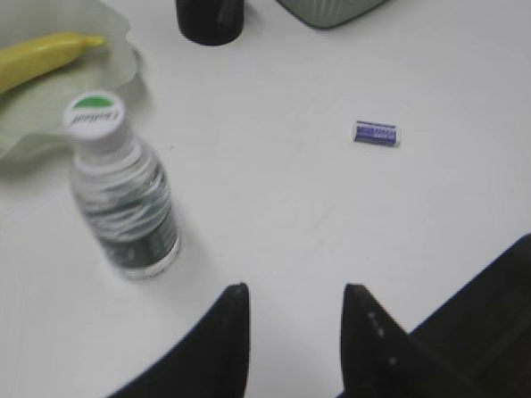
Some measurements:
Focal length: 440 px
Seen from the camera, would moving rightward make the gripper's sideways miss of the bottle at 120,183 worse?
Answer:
yes
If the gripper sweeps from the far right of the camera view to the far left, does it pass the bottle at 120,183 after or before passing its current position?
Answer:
after
